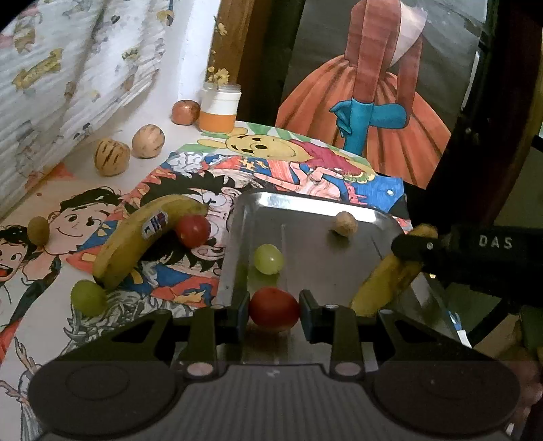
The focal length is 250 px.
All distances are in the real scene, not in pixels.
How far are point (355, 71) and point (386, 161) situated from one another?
0.322 m

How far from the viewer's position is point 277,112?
0.737 metres

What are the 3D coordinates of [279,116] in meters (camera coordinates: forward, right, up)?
(0.745, 0.021, 0.379)

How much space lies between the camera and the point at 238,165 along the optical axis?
353 mm

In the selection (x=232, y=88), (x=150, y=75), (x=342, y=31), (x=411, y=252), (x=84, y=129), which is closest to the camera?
(x=411, y=252)

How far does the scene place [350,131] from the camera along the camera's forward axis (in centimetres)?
73.7

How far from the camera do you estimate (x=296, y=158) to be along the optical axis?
444 millimetres

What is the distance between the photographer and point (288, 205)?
0.987 feet

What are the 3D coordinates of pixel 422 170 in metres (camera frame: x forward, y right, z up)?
(0.766, 0.535, 0.232)

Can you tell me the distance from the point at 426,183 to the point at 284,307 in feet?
2.931

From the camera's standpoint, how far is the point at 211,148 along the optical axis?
16.35 inches

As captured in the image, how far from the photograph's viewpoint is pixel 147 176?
296 mm

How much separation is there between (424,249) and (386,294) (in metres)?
0.056

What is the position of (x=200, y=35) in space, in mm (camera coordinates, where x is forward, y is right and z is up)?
(436, -172, 469)

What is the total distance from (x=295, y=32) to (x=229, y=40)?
26.5 cm

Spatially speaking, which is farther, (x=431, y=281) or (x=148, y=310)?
(x=431, y=281)

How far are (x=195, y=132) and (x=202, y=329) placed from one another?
48.4 centimetres

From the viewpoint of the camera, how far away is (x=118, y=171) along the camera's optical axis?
28.5 centimetres

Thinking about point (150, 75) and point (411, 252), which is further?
point (150, 75)

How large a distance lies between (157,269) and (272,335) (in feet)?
0.340

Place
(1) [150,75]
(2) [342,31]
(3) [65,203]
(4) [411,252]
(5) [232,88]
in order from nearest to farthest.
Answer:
1. (4) [411,252]
2. (3) [65,203]
3. (1) [150,75]
4. (5) [232,88]
5. (2) [342,31]

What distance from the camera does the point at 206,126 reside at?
1.557 ft
